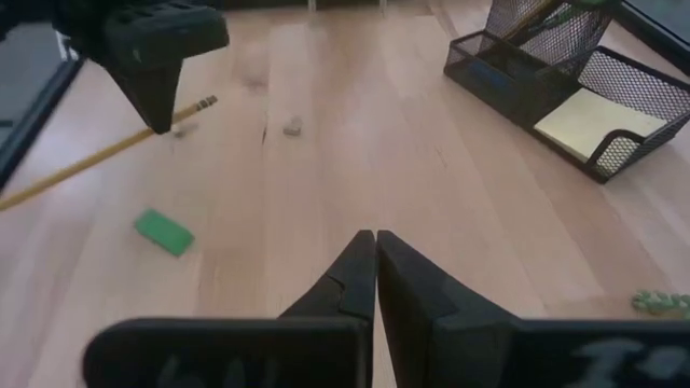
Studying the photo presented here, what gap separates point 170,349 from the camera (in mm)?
35

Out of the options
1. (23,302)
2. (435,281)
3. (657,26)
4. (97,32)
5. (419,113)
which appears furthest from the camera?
(657,26)

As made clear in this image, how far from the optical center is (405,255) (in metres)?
0.085

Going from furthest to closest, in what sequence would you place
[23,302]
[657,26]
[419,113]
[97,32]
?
[657,26], [419,113], [23,302], [97,32]

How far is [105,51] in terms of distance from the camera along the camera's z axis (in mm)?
209

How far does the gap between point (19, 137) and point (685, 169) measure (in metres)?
0.629

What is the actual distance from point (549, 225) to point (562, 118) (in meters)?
0.124

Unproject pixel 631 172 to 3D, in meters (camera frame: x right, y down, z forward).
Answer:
(0.254, -0.016, 0.307)

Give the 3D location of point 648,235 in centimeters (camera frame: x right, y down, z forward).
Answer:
(23.5, 3.4, 26.7)

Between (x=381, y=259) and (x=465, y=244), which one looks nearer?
(x=381, y=259)

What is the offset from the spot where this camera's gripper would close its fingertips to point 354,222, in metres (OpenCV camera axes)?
(-0.003, 0.007, 0.171)

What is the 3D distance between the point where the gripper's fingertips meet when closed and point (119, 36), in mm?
165

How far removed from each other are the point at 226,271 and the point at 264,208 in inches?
2.34

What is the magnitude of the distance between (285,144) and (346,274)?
27.6cm

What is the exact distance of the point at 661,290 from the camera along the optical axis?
24.0 centimetres

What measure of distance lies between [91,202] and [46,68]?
0.839ft

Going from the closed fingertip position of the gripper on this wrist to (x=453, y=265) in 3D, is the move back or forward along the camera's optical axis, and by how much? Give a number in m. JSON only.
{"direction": "forward", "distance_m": 0.145}

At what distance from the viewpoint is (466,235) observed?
0.271m

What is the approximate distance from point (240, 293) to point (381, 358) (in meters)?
0.104

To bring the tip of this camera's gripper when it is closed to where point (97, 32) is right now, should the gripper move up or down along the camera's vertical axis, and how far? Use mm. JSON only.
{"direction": "up", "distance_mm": 114}

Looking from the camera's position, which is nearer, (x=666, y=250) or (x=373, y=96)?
(x=666, y=250)

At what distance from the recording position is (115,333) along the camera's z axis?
3.4cm

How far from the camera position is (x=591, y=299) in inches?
9.33

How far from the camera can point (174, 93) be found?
0.261 meters

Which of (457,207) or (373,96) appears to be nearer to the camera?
(457,207)

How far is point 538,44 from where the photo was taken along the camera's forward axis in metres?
0.365

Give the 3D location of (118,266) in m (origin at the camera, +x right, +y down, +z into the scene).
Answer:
(-0.168, 0.056, 0.258)
